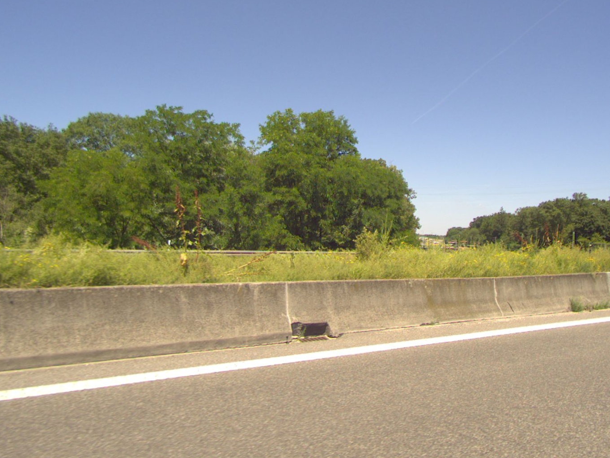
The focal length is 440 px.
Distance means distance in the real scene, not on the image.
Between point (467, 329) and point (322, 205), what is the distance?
32.1 m

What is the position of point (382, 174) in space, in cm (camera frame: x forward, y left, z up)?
(4411, -769, 524)

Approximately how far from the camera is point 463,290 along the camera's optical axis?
9173 millimetres

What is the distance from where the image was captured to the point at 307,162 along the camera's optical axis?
136 feet

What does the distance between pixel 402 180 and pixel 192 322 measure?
4039 centimetres

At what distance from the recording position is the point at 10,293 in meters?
5.29

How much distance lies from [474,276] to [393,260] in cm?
228

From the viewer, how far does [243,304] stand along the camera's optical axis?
6.78 meters

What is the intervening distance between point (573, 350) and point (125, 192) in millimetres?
29269

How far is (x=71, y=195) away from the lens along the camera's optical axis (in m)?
29.5

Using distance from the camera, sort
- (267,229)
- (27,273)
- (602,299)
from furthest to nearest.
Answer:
(267,229), (602,299), (27,273)

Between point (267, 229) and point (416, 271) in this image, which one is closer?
point (416, 271)

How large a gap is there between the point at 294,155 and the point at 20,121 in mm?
43305

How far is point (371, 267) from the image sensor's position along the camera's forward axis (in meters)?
8.64

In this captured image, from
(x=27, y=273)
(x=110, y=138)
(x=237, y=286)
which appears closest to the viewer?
(x=27, y=273)

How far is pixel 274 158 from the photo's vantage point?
42.9 meters

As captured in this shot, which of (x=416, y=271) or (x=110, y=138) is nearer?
(x=416, y=271)

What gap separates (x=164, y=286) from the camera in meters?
6.24

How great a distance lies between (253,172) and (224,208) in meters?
3.43

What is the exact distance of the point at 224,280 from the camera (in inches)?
273

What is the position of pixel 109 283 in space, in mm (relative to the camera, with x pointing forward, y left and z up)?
(6081, 2700, -727)

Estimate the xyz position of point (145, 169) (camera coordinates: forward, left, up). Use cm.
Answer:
(3044, 1100, 394)

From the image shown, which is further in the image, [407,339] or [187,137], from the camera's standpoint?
[187,137]
